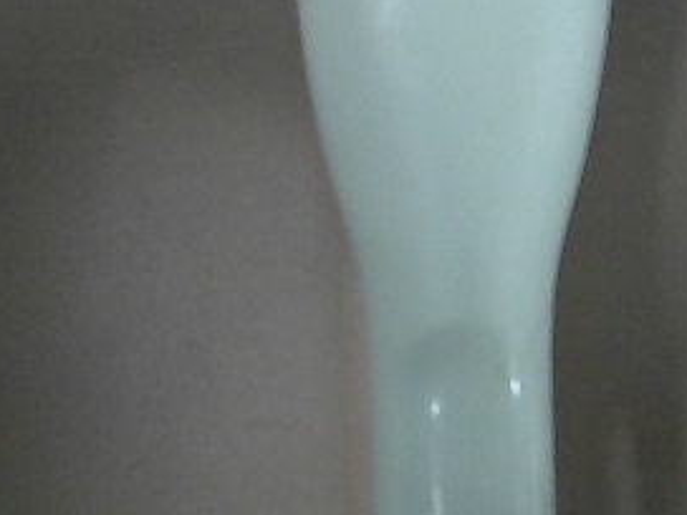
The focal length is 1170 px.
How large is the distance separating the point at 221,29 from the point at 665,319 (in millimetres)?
98

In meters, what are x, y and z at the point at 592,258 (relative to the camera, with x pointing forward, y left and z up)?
(0.216, -0.046, 0.000)

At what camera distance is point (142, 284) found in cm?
21.8

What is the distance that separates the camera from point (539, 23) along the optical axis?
13.9 cm

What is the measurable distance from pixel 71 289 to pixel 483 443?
0.333ft

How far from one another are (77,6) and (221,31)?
0.03 meters

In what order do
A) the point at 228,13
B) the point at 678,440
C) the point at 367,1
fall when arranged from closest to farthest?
the point at 367,1 → the point at 228,13 → the point at 678,440

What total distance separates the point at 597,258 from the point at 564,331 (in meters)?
0.01

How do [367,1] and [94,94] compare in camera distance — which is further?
[94,94]

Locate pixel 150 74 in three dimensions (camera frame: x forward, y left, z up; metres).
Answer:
(0.207, 0.034, 0.032)

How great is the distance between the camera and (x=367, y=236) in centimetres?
14.9

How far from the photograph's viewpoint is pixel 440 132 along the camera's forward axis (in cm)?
14.1

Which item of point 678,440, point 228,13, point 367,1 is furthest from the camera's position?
point 678,440

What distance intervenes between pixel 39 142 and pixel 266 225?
43 mm

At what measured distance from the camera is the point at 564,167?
14.7 centimetres

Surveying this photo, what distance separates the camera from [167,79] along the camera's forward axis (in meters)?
0.21

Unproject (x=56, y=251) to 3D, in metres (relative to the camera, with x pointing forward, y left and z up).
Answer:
(0.217, 0.052, 0.001)

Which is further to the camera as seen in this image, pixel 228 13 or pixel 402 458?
pixel 228 13

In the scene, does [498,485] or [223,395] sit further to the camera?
[223,395]

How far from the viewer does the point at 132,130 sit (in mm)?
210

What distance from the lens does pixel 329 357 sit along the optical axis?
22.2cm

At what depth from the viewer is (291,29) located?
8.07 inches

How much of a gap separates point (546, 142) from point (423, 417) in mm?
37
